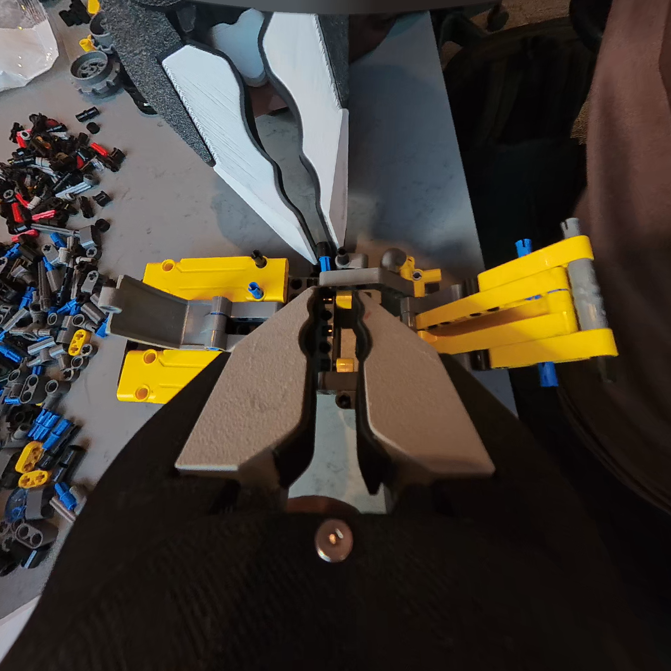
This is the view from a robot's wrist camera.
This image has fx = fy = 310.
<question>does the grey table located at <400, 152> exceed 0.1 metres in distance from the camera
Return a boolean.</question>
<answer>True</answer>
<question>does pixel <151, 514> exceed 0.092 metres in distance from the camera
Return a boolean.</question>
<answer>False</answer>
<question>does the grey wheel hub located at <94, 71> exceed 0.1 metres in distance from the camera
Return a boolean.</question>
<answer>True</answer>
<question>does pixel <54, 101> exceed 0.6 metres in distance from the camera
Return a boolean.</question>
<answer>False</answer>
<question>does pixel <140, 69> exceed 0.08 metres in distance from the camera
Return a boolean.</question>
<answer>True</answer>
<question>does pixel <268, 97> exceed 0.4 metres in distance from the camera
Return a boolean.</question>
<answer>False</answer>
